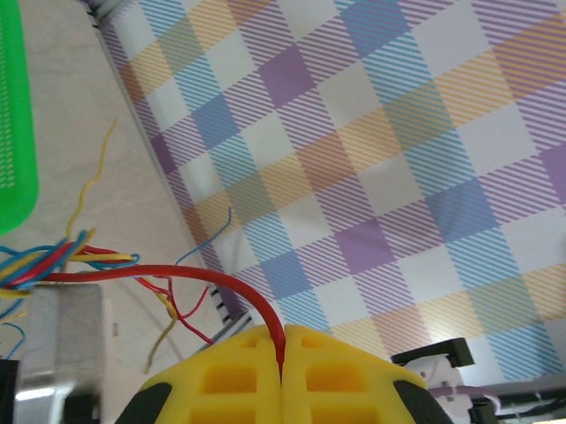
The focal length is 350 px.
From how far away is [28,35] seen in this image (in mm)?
550

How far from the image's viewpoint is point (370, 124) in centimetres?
60.8

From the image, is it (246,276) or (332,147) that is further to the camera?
(246,276)

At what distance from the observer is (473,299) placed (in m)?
0.601

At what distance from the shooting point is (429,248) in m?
0.611

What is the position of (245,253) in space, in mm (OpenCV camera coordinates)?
(-70, 86, 745)

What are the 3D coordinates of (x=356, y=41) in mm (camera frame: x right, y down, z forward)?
(135, -295, 591)

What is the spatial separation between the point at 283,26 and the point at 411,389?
2.239 feet

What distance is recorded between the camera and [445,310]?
621 millimetres

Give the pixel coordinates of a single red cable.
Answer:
(232, 284)

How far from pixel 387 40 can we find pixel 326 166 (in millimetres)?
234

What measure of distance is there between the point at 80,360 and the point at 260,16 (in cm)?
67.6

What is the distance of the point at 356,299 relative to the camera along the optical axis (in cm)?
67.6

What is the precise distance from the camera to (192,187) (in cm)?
76.5

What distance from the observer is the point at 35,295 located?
120 millimetres

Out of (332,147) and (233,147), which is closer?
(332,147)

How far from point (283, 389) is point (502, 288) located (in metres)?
0.649
